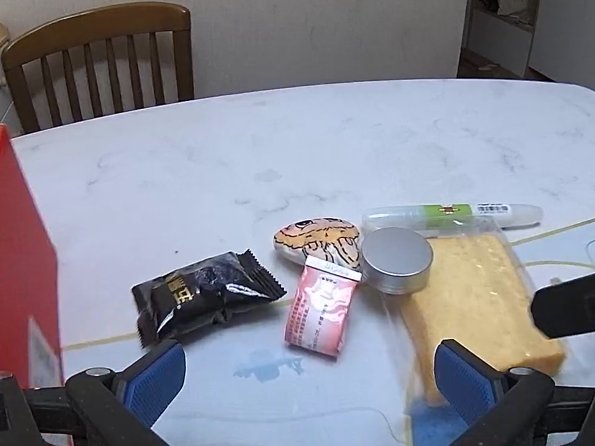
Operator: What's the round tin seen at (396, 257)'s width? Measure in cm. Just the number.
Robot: 3.9
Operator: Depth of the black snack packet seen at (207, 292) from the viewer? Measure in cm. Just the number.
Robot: 23.2
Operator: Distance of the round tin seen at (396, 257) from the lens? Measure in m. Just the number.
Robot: 0.237
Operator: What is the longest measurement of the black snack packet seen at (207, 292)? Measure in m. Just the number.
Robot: 0.079
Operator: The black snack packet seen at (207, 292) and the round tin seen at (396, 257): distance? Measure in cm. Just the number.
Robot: 10.3
